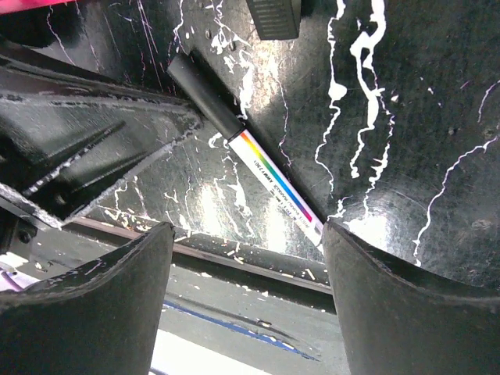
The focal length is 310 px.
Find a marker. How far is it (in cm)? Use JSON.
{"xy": [183, 70], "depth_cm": 13.5}
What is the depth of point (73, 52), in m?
0.16
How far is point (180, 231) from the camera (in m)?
0.25
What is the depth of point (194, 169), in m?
0.18
